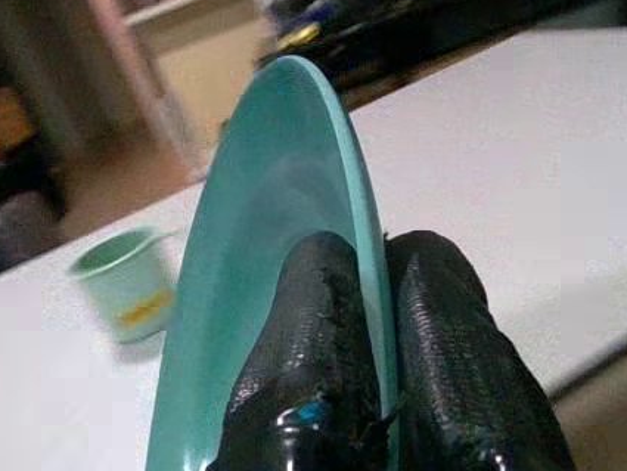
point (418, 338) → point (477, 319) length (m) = 0.008
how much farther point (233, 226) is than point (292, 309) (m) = 0.143
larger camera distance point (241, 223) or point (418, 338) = point (241, 223)
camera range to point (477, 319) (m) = 0.072
